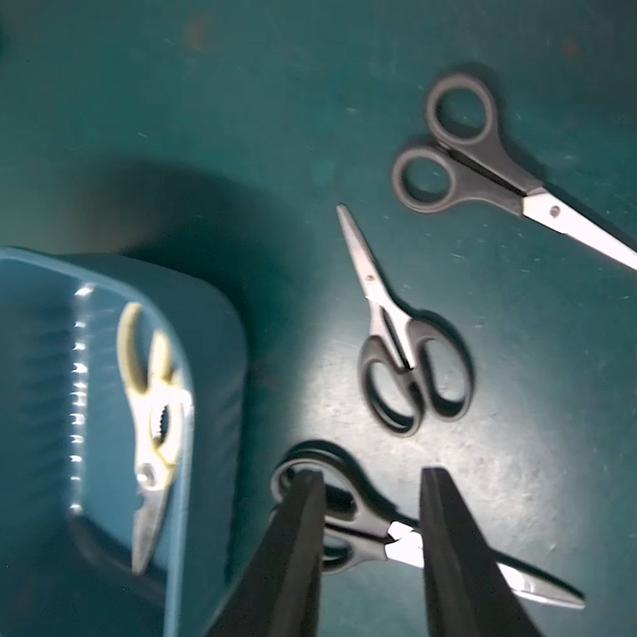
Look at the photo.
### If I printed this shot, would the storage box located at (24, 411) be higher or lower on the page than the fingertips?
The storage box located at (24, 411) is higher in the shot.

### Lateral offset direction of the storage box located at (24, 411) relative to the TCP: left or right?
Left!

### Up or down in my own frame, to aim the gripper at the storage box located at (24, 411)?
Go down.

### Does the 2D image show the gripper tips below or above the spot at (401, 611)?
In the 2D image, the gripper tips are above the spot at (401, 611).

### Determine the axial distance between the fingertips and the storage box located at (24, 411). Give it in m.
0.147 m ahead.

